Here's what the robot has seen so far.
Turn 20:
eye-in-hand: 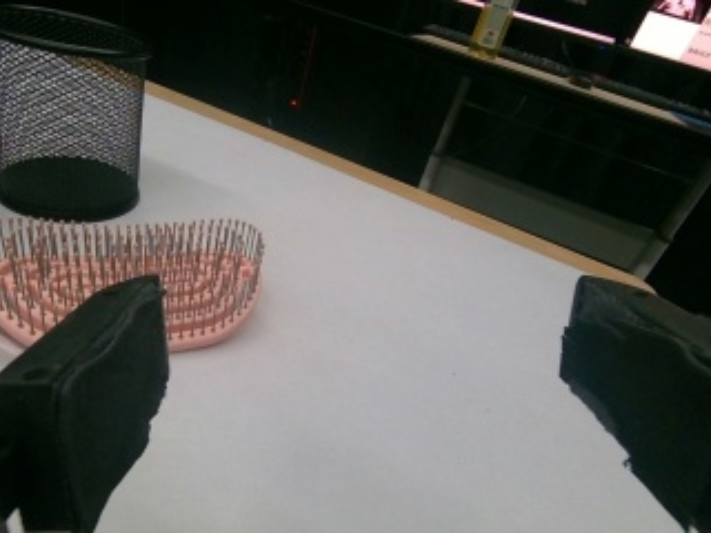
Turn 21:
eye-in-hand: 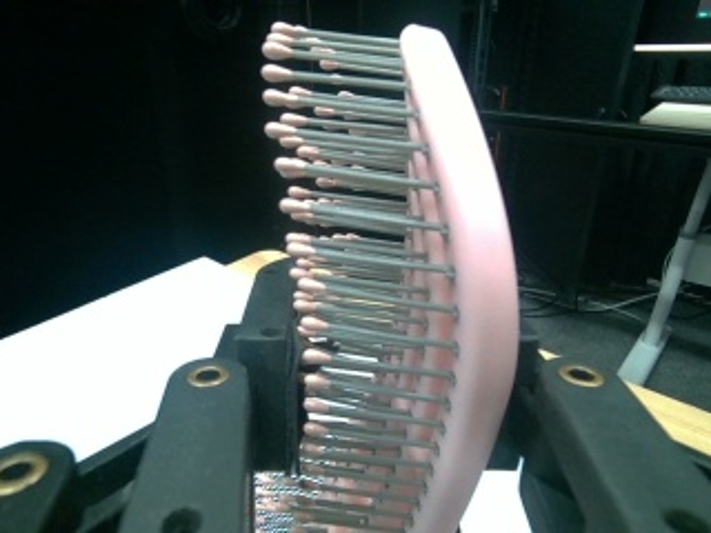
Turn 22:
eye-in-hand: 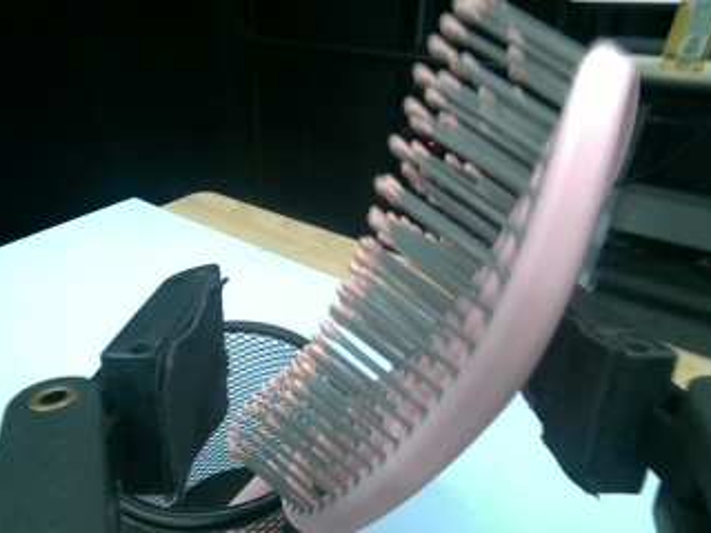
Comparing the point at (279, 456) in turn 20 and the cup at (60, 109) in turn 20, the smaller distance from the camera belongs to the point at (279, 456) in turn 20.
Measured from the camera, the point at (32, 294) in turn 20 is 19.1cm away.
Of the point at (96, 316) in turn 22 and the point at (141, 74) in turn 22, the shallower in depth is the point at (96, 316) in turn 22.
